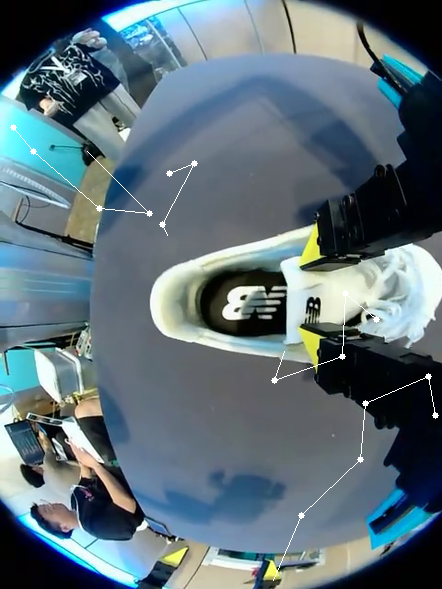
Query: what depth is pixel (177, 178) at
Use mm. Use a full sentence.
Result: Relative to the camera, pixel (177, 178) sits at a depth of 249 mm.
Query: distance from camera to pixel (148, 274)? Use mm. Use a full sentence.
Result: The camera is separated from pixel (148, 274) by 254 mm.
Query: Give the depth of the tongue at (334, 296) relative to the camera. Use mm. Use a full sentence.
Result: From where the picture was taken, the tongue at (334, 296) is about 111 mm away.
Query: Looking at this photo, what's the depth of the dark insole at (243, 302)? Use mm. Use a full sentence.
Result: The dark insole at (243, 302) appears at a camera distance of 176 mm.
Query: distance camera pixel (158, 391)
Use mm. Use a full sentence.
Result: Pixel (158, 391) is at a depth of 246 mm.
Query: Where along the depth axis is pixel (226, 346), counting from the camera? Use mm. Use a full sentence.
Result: The distance from the camera to pixel (226, 346) is 136 mm.
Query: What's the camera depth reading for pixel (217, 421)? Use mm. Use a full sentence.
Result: The image puts pixel (217, 421) at a depth of 221 mm.
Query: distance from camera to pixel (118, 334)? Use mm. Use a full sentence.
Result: The distance from the camera to pixel (118, 334) comes out to 268 mm.
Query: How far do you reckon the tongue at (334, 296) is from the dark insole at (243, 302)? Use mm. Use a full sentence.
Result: The actual distance between the tongue at (334, 296) and the dark insole at (243, 302) is close to 84 mm.
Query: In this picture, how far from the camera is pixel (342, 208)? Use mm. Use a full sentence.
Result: Pixel (342, 208) is at a depth of 69 mm.
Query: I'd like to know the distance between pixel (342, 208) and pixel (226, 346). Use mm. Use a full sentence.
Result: The distance separating pixel (342, 208) and pixel (226, 346) is roughly 113 mm.
